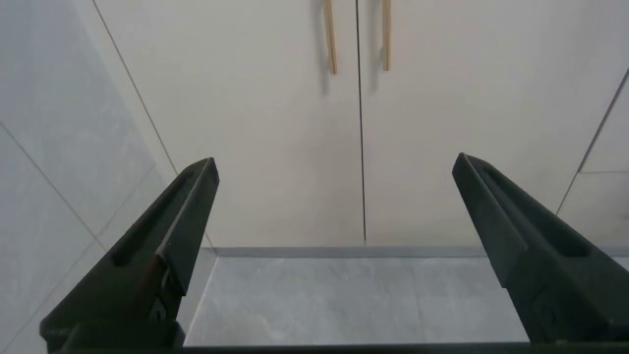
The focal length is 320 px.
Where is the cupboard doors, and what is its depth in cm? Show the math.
Location: (442, 128)
Endpoints: (363, 122), (600, 122)
Size in the image = 600 - 363 = 237 px
True size ≈ 42.3 cm
Depth = focal length * true size / size in the image = 320 * 42.3 / 237 = 57.1 cm
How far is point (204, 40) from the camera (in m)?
0.51
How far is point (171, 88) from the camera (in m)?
0.57
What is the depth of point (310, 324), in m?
0.77
